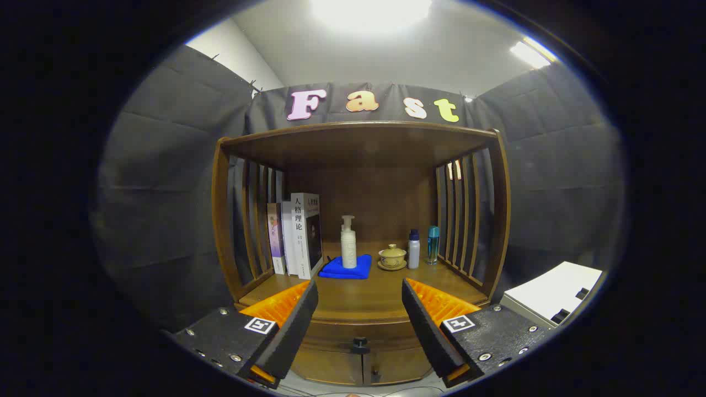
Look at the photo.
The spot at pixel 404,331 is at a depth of 0.25 meters.
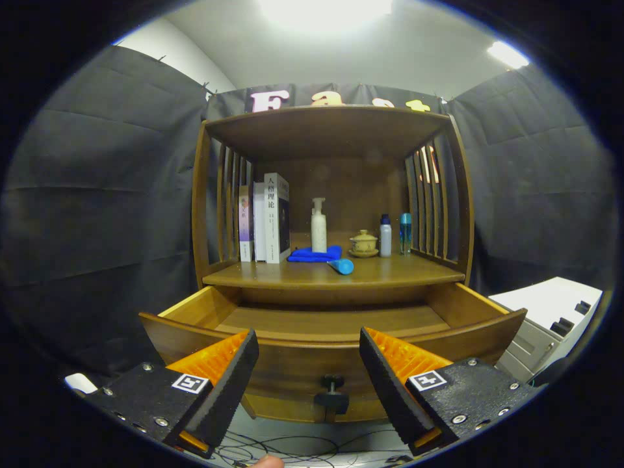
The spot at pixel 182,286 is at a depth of 0.89 meters.
